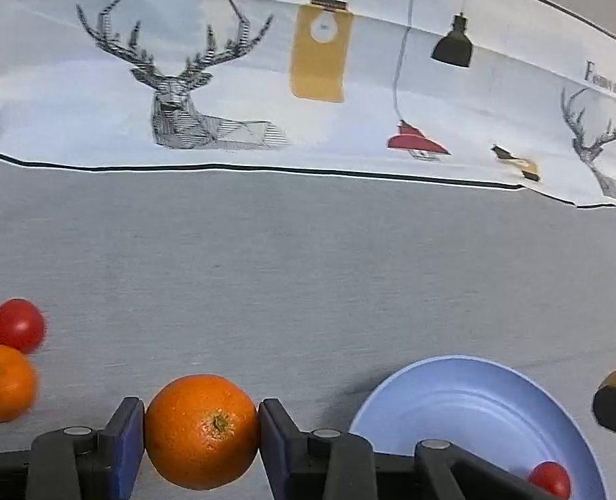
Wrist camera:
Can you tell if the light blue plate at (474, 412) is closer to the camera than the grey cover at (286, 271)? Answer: yes
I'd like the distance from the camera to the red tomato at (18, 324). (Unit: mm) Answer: 228 mm
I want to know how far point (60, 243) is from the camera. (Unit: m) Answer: 0.303 m
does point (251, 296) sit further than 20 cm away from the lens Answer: yes
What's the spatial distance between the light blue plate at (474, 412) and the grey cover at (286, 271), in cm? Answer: 16.1 cm
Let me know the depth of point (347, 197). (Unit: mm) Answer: 433 mm
